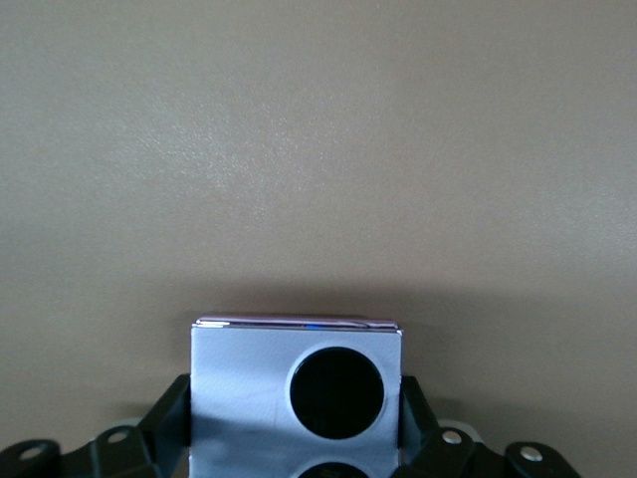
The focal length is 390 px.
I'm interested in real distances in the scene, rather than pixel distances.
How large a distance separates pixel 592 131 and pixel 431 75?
0.072 metres

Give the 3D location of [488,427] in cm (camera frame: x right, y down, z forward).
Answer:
(7.0, 7.7, 16.0)

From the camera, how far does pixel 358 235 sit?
155 millimetres

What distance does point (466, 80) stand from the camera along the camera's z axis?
15.6 centimetres

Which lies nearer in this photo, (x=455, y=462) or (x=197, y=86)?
(x=455, y=462)

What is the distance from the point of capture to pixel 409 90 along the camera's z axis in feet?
0.508

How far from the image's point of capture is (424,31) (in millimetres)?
155

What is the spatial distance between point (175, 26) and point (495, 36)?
0.419ft

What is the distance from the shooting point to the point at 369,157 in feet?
0.507

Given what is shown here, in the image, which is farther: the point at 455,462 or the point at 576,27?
the point at 576,27

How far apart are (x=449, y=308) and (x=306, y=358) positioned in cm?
6.6

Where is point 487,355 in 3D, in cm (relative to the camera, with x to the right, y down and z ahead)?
(6.9, 4.6, 15.9)

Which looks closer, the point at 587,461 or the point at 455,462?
the point at 455,462

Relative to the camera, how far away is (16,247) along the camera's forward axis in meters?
0.145

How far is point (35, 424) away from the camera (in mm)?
147

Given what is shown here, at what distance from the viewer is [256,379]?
5.05 inches

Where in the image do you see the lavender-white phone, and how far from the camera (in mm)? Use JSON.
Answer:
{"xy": [297, 382], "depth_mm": 126}
